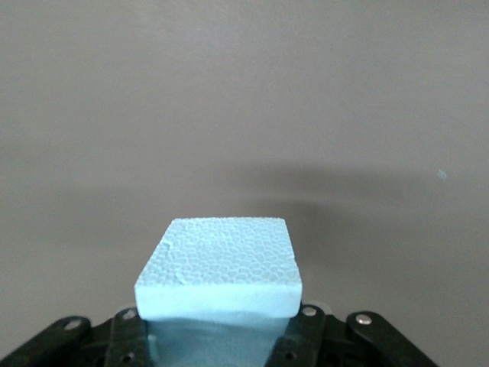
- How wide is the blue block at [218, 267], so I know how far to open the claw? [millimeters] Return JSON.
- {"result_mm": 61}
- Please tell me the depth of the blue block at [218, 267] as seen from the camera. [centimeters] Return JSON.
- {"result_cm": 11.5}
